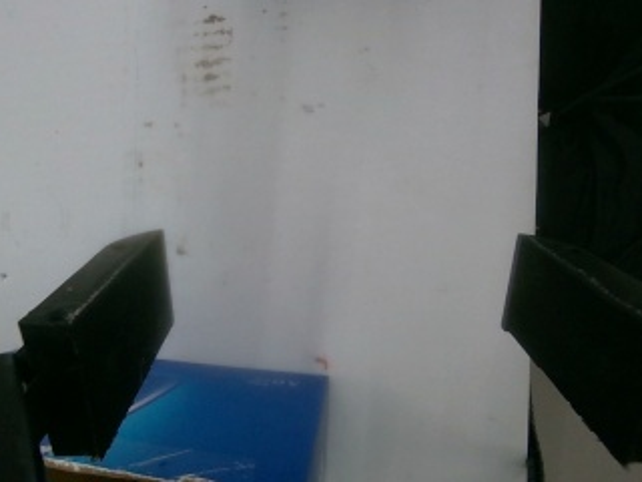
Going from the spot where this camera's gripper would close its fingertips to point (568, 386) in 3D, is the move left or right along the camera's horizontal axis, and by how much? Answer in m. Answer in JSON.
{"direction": "right", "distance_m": 0.044}

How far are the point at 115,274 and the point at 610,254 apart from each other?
0.437 m

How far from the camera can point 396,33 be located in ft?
1.055

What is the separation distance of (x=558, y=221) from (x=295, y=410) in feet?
0.999

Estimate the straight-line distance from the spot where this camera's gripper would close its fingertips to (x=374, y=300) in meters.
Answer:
0.211

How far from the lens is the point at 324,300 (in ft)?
1.055

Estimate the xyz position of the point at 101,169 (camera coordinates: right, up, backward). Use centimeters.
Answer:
(-17.5, 5.7, -33.6)

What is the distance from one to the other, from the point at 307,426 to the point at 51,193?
0.271 m

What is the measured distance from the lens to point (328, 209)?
322 millimetres

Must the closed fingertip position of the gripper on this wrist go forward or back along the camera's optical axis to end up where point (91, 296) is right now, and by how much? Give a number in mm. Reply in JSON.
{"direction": "back", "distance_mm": 42}

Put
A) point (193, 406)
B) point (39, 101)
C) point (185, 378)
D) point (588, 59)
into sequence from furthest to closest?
point (588, 59) → point (39, 101) → point (185, 378) → point (193, 406)

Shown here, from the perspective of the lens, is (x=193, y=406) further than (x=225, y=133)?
No

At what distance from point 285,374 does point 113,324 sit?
9.94 inches

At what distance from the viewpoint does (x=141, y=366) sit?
88 mm

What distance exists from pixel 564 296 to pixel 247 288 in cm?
26.2

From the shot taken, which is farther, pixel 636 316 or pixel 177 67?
pixel 177 67

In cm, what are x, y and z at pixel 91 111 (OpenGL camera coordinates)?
(-18.5, 10.4, -33.8)

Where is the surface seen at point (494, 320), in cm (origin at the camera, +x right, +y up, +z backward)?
(12.2, -5.6, -31.4)

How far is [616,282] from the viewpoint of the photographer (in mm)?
79

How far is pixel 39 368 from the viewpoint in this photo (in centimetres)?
6.6

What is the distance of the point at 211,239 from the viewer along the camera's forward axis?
328 mm

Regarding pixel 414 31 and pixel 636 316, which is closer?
pixel 636 316

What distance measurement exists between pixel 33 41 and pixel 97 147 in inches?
4.23

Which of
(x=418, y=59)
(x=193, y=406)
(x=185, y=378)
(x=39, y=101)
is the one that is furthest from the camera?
(x=39, y=101)

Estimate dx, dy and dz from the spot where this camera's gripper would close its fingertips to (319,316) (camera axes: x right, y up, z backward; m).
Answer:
(-0.004, -0.048, -0.207)

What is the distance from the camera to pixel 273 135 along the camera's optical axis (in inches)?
12.85

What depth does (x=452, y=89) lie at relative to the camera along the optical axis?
318mm
